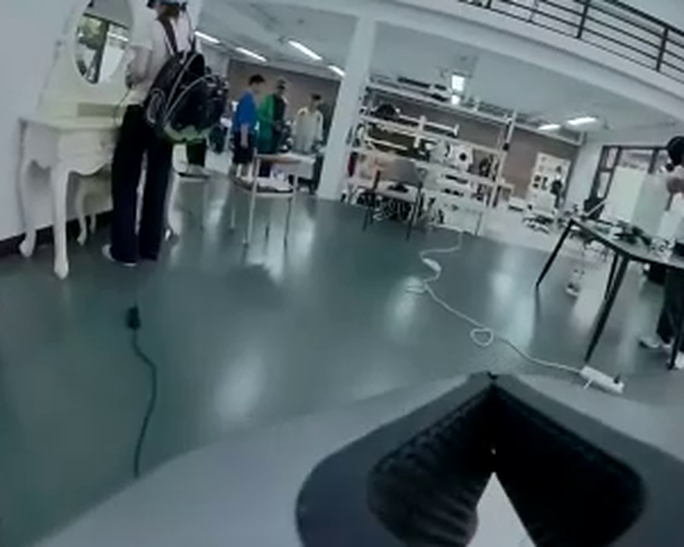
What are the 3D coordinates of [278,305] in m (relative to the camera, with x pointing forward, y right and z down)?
(2.069, -0.354, 0.178)

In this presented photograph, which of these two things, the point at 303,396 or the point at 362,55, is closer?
the point at 303,396

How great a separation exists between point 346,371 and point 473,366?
62.4 cm

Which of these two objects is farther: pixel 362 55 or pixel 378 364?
pixel 362 55

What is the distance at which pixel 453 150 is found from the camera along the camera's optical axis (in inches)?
179.27

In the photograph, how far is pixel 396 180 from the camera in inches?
143.96

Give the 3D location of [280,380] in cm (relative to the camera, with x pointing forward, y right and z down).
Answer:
(151.1, -26.1, 43.4)

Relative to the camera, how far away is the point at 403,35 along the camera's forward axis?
148.78 inches

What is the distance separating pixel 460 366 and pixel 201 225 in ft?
7.72

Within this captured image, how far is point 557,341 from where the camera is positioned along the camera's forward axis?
1892mm

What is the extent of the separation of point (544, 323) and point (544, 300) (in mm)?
453

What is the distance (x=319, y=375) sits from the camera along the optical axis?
5.120 feet

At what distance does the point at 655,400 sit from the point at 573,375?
0.49 meters

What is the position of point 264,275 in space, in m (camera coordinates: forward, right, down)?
(2.374, -0.495, 0.019)

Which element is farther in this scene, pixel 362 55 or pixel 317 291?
pixel 362 55

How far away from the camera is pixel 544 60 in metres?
3.00

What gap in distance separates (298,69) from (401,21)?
15.924 ft

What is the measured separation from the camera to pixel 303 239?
3143mm

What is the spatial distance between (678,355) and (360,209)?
3.83 m

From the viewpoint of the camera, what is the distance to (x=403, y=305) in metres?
2.24

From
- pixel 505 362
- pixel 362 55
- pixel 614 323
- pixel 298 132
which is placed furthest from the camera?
pixel 298 132

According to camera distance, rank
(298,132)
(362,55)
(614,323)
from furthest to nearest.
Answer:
1. (298,132)
2. (362,55)
3. (614,323)

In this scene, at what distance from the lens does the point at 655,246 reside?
4.929ft
